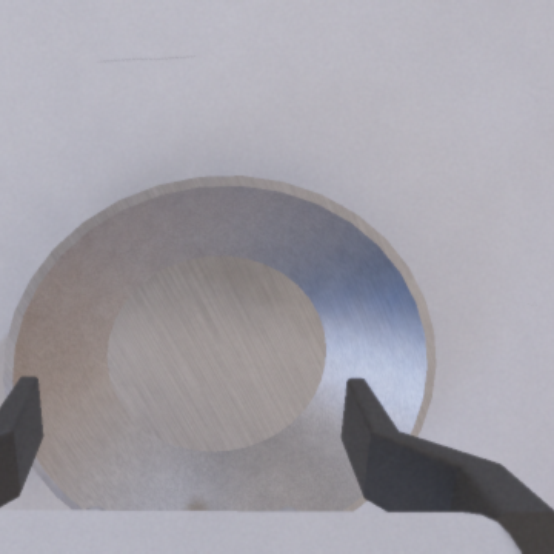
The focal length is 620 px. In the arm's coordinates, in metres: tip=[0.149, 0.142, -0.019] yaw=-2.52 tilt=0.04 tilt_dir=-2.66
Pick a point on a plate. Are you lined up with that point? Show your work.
Plate: at (217, 348)
Spot straight below the gripper: (187, 333)
Error right in the picture ~ 0.011 m
Error up in the picture ~ -0.005 m
Picture right, in the arm's axes = (cos(yaw), sin(yaw)) = (cos(-2.52), sin(-2.52)) = (-0.813, -0.582)
Picture up, in the arm's axes = (-sin(yaw), cos(yaw)) = (0.582, -0.813)
Move = error right * picture right + error up * picture up = 0.011 * (-0.813, -0.582) + (-0.005) * (0.582, -0.813) = (-0.012, -0.002) m
Goal = tip + move = (0.149, 0.142) + (-0.012, -0.002) = (0.137, 0.140) m
Length of the move = sqrt((-0.012)**2 + (-0.002)**2) = 0.012 m
Lined up (within 0.02 m)? 0.012 < 0.02, so yes
